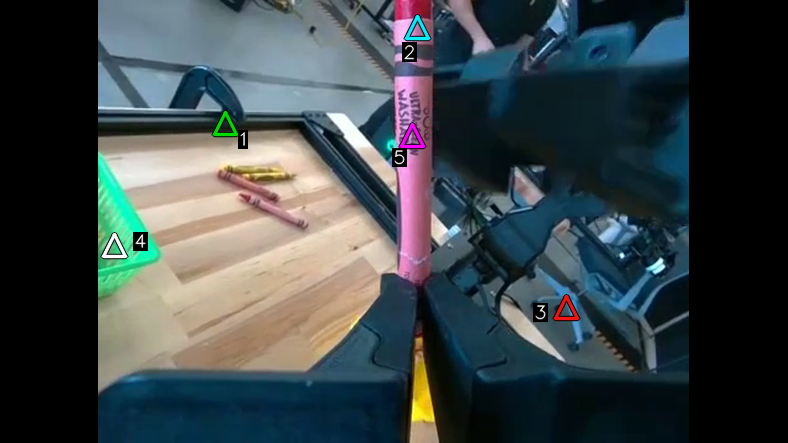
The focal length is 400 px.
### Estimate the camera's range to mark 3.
Approximately 3301 millimetres.

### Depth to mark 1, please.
Approximately 523 millimetres.

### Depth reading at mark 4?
Approximately 301 millimetres.

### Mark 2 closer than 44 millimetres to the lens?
No.

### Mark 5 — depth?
Approximately 90 millimetres.

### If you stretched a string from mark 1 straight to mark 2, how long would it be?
Approximately 504 millimetres.

